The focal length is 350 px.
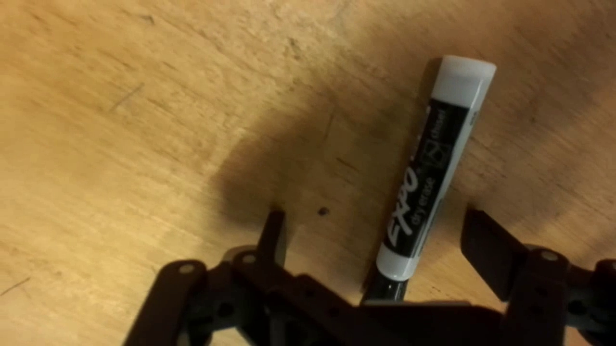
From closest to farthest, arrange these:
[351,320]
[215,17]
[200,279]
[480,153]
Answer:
[351,320] → [200,279] → [215,17] → [480,153]

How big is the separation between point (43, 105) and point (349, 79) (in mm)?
118

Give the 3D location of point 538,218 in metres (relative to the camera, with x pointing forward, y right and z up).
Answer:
(0.161, 0.104, -0.020)

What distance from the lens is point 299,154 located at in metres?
0.146

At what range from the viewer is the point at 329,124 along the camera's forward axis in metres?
0.142

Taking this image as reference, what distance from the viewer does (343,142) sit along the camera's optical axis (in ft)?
0.476

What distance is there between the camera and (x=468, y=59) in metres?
0.121

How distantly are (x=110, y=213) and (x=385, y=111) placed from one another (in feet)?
0.407

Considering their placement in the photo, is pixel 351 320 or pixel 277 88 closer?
pixel 351 320

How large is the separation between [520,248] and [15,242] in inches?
8.18

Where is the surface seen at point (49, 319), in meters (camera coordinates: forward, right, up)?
(0.172, -0.127, -0.071)

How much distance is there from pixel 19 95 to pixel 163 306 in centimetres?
10.6

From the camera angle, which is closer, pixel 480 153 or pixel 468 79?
pixel 468 79

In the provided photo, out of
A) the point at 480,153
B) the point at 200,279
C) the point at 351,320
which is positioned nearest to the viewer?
the point at 351,320

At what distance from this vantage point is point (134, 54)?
13.1cm

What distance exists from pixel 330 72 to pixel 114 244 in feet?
0.397

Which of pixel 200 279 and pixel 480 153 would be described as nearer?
pixel 200 279

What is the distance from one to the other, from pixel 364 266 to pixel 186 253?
8.3 centimetres

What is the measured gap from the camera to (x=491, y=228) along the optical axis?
0.459 ft

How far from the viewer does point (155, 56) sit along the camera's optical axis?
131 mm

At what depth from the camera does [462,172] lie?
151mm

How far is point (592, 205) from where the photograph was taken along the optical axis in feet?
0.523

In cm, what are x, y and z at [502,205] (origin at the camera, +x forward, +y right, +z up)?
(15.8, 8.6, -1.4)
